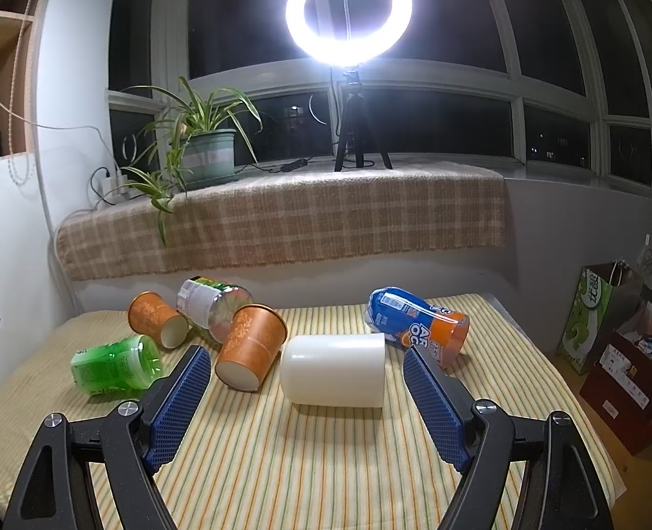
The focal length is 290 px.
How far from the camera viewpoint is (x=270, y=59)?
97.9 cm

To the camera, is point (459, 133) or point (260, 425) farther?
point (459, 133)

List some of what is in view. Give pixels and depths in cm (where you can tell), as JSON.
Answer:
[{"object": "checked window ledge", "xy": [285, 221]}, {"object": "labelled clear cup", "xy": [214, 304]}, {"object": "white cup", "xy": [333, 370], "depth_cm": 24.2}, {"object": "potted plant", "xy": [200, 145], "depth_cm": 51.3}, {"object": "orange cup", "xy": [253, 352], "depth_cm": 28.5}, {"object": "table", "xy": [313, 476], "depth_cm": 19.5}]

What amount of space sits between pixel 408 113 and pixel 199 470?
1319 mm

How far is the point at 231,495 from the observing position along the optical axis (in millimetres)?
174

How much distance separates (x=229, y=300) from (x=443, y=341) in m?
0.260

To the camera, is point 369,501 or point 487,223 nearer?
point 369,501

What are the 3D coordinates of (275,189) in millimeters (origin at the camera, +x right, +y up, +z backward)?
(-78, 117, -435)

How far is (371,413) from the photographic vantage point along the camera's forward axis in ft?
0.849

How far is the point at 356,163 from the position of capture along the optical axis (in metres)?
0.589

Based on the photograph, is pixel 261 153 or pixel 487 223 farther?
pixel 261 153

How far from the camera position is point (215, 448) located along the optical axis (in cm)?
21.9

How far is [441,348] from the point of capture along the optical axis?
0.282 metres

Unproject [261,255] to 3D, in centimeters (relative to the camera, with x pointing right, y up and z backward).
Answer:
(-10.7, 1.7, -47.2)

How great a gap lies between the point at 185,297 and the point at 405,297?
29.4 centimetres

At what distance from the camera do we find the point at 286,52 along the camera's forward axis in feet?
3.174

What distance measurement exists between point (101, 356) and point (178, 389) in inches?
11.29

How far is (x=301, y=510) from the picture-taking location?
6.46 inches
